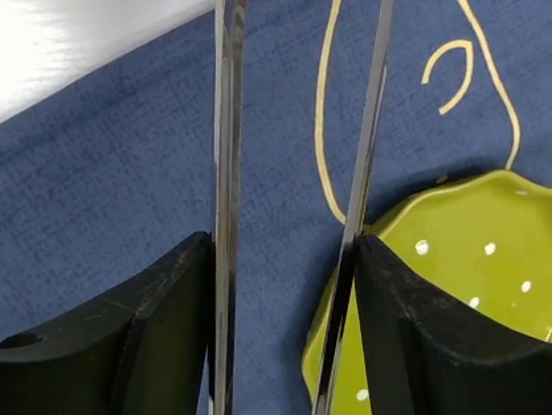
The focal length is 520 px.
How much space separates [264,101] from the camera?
0.760 feet

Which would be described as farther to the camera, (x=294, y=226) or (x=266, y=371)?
(x=266, y=371)

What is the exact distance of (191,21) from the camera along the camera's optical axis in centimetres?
21.0

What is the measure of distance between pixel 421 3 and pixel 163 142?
0.450 feet

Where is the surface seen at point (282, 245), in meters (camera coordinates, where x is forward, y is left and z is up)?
(0.254, -0.003, -0.018)

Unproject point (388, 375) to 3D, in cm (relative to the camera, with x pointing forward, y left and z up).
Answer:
(9.6, -2.1, -3.1)

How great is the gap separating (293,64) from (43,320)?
15.4 cm

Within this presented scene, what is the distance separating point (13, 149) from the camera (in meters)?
0.20

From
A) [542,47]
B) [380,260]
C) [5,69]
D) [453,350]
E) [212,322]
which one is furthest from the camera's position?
[542,47]

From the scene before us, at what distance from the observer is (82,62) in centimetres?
20.7

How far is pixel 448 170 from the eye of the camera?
0.882 ft

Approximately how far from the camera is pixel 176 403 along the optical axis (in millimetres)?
106

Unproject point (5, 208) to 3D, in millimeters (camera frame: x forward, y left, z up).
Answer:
(208, 106, 0)

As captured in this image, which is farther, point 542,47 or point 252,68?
point 542,47

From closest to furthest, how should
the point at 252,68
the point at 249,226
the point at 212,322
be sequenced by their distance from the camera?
the point at 212,322 → the point at 252,68 → the point at 249,226

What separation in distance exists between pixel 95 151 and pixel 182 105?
0.04 meters

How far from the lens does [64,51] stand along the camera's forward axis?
20.4 cm

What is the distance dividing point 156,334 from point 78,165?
139 millimetres

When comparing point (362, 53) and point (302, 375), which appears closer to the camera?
point (362, 53)

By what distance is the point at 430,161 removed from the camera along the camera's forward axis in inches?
10.41

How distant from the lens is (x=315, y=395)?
0.27m

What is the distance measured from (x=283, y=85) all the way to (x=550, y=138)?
0.16m

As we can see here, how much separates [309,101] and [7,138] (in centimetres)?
12.5
